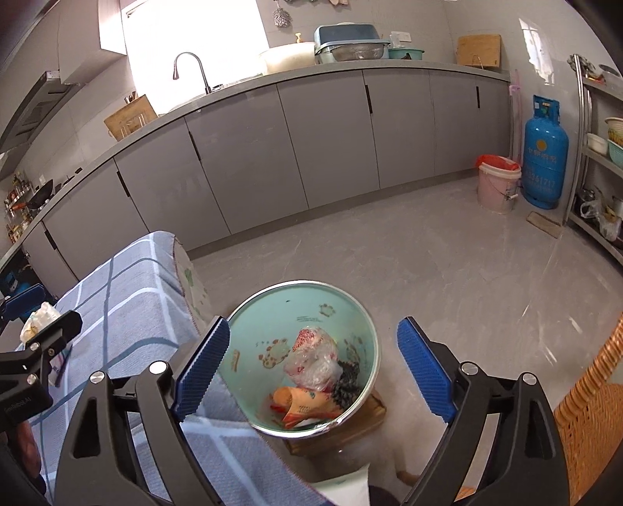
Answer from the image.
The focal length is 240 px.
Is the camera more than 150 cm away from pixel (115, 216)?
No.

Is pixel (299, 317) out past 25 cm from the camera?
Yes.

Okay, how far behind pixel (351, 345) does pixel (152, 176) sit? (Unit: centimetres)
About 53.0 cm.

